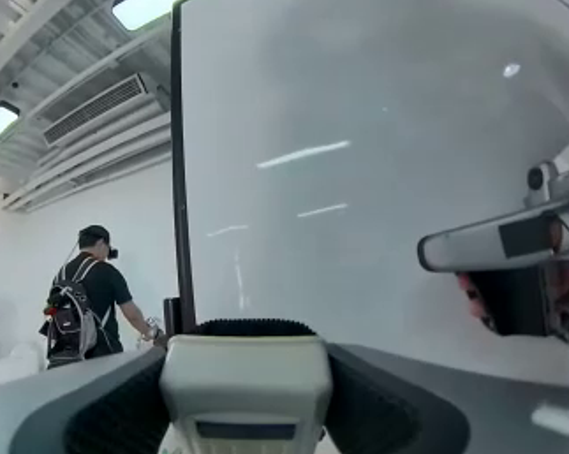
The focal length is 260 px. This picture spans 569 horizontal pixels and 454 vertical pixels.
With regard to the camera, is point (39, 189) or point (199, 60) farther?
point (39, 189)

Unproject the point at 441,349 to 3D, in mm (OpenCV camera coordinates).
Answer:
(169, 129, 260)

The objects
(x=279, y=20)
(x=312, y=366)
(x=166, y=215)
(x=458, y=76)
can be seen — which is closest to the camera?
(x=312, y=366)

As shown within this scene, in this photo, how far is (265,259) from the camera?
0.30 meters

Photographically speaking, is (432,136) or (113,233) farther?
(113,233)

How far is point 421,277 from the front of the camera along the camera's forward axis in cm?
27.4

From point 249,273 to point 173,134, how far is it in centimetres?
22.7

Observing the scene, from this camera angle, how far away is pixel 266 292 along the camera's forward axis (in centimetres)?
29.9

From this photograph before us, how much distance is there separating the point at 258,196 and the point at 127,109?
194.1cm

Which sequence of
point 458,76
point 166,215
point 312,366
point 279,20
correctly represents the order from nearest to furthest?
point 312,366
point 458,76
point 279,20
point 166,215

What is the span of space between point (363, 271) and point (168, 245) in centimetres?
199.2

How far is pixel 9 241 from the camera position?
2.23m

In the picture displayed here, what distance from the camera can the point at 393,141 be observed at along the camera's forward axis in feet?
0.97

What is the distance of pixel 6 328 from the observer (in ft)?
6.71

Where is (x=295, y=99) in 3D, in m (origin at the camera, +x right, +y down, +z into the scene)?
(0.017, -0.164, 0.324)

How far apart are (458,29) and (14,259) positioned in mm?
4042

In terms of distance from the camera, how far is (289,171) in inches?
12.39

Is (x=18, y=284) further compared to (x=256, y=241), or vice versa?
(x=18, y=284)

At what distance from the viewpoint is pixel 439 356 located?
25.9 centimetres

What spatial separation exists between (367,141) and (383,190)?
6.1cm

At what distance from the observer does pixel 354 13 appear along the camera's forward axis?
319mm

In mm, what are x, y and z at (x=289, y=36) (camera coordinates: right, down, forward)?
(16, -277, 337)

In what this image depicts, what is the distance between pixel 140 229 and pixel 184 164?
2.04 meters
